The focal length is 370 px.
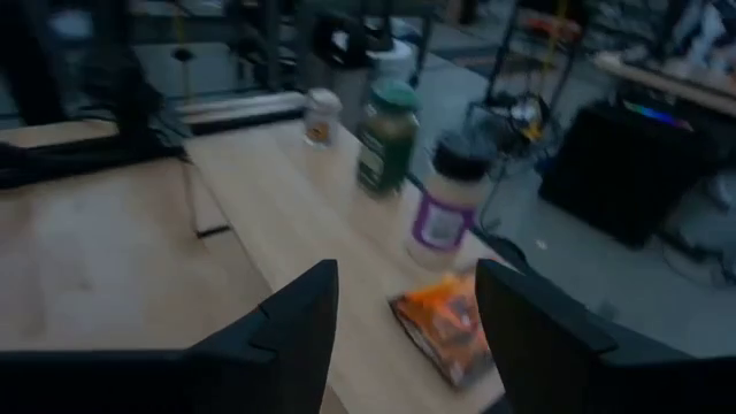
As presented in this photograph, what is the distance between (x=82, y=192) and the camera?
545 millimetres

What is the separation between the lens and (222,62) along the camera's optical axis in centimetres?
308.6

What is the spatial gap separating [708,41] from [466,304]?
2747mm

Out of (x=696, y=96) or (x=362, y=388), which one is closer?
(x=362, y=388)

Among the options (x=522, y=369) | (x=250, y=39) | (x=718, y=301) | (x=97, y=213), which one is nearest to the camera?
(x=522, y=369)

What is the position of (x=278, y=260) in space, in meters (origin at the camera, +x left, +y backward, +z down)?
(0.073, -0.293, 0.041)

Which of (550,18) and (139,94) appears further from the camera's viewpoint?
(550,18)

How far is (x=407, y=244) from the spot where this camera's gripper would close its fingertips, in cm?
21.6

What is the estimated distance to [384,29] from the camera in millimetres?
1866

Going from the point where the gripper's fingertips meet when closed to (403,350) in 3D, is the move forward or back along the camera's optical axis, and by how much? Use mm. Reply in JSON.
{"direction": "forward", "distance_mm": 133}

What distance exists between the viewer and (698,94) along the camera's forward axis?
173.7 cm

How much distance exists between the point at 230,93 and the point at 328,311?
114.29 inches

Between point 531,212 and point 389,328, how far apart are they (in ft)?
6.585

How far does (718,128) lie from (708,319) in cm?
92.8

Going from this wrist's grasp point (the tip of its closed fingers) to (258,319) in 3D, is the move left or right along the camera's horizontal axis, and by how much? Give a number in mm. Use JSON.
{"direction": "left", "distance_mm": 31}

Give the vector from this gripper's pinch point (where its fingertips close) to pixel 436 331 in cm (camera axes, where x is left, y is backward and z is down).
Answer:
(-3.2, -13.8, 6.3)

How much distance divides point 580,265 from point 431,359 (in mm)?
1818

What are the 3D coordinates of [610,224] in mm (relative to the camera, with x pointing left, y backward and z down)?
(-1260, -1965, 87)

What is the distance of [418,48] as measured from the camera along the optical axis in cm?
328.7

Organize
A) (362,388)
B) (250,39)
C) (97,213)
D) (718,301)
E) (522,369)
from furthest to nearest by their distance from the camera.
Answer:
(250,39) > (718,301) > (97,213) > (362,388) > (522,369)

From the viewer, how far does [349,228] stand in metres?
0.337

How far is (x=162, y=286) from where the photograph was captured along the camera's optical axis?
0.437 m

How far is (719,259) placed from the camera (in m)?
1.959

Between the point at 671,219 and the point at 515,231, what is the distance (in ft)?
3.563

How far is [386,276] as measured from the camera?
0.291 meters

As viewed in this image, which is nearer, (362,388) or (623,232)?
(362,388)

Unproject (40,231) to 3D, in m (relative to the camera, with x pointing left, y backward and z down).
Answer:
(0.430, -0.479, 0.030)
